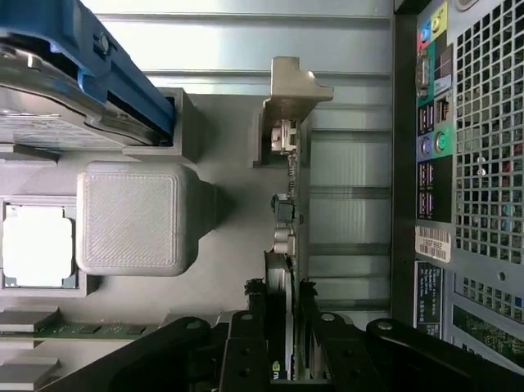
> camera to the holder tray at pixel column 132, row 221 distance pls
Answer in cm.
7.7 cm
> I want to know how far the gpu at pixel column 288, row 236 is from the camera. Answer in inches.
6.0 in
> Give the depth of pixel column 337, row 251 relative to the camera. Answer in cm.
22.5 cm
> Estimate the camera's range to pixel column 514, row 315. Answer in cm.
13.9 cm
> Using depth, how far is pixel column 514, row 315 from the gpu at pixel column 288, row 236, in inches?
4.1 in
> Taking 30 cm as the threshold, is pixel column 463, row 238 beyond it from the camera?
Nope
